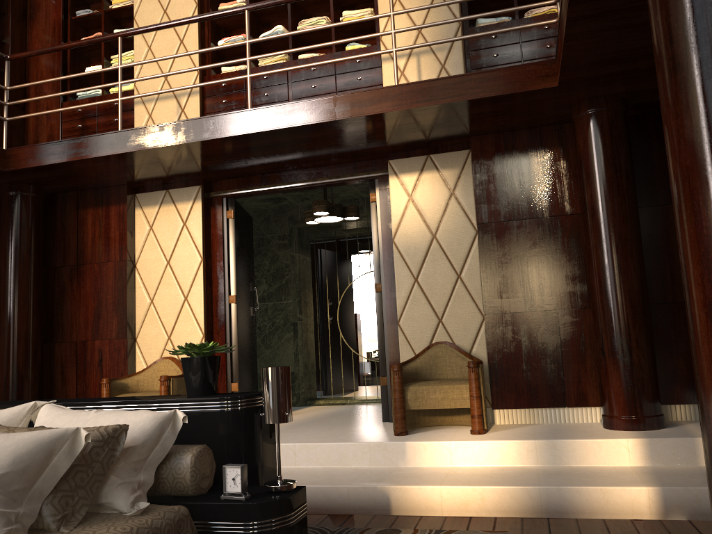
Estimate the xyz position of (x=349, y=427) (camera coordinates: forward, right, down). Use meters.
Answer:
(4.20, -0.05, 1.10)

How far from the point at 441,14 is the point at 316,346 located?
11.4 feet

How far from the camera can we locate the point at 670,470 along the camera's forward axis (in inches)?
118

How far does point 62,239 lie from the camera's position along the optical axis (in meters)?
5.00

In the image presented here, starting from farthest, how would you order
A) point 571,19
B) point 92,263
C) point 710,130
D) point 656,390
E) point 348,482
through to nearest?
point 92,263
point 656,390
point 348,482
point 571,19
point 710,130

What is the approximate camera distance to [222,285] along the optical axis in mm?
4830

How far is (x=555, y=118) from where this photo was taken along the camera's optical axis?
396 cm

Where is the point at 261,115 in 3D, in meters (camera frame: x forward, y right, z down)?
(3.93, -0.60, -0.96)

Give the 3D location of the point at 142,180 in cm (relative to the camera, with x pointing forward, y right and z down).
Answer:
(483, -167, -68)

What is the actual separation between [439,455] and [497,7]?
336 cm

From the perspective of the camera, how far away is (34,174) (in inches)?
179

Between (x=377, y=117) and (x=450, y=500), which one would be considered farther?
(x=377, y=117)

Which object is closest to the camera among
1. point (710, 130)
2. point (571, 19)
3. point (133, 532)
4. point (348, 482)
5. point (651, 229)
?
point (710, 130)

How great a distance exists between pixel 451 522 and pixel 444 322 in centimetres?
161

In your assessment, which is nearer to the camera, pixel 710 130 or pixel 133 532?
pixel 710 130

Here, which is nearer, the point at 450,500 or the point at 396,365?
the point at 450,500

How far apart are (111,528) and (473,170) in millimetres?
3247

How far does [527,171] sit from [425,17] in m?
1.41

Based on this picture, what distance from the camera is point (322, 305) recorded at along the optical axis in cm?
647

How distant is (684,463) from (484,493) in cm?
106

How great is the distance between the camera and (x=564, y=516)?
2773 mm

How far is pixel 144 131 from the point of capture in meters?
4.15

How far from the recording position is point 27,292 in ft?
15.4
